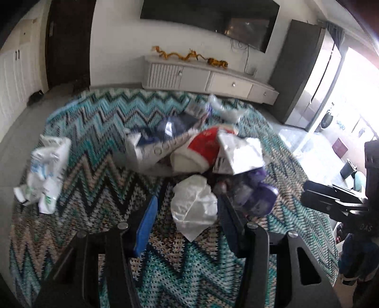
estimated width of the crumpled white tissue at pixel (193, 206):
0.05 metres.
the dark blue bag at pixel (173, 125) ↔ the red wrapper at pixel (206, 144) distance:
0.05 metres.
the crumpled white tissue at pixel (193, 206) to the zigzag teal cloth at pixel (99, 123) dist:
0.23 metres.
